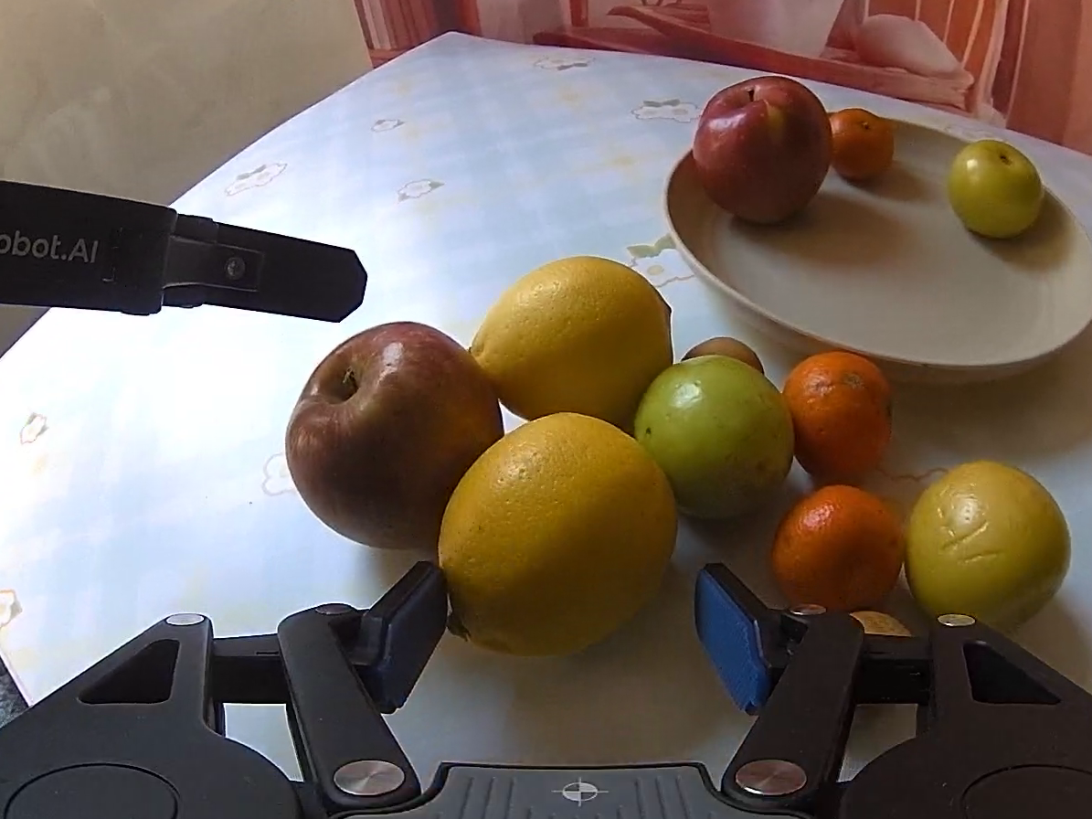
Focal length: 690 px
Width across the large yellow citrus at (559, 534), please. (in centimeters)
Answer:
5.0
i need the depth for the small orange mandarin at (834, 547)
(in centimeters)
Answer:
16.0
Find the depth of the large yellow citrus at (559, 534). (in centimeters)
Answer:
12.8
